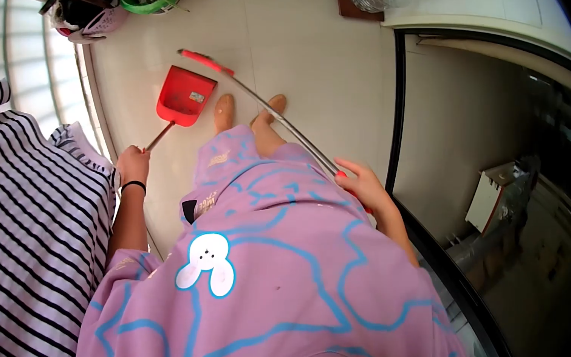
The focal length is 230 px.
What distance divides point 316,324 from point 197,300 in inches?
3.92

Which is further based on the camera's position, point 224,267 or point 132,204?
point 132,204

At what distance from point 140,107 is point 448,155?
2.268 metres

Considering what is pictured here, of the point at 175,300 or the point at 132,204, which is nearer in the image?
the point at 175,300

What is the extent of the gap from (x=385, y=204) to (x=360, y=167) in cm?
9.7

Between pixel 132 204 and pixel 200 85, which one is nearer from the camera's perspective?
pixel 132 204

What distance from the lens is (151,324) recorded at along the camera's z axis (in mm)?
123

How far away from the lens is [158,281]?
0.506 ft

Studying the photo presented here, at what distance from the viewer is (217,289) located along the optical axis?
0.546 feet

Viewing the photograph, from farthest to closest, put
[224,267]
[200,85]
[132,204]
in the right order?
[200,85], [132,204], [224,267]

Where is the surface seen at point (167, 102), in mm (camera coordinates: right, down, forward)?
(-586, -396, 1021)

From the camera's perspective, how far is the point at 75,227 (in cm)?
19.2

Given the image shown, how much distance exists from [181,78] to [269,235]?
40.86 inches

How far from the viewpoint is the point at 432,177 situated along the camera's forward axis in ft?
5.240

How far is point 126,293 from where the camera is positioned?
0.511 feet

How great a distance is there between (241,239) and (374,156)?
4.618ft

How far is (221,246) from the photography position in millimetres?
202

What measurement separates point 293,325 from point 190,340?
0.261 ft

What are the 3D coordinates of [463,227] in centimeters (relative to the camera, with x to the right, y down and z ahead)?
(214.7, 55.5, 210.4)

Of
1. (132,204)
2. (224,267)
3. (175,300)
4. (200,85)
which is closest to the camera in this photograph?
(175,300)

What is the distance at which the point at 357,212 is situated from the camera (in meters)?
0.296

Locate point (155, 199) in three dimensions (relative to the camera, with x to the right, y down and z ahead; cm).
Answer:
(-92.2, 15.1, 145.8)

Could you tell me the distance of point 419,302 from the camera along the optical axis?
0.182 meters
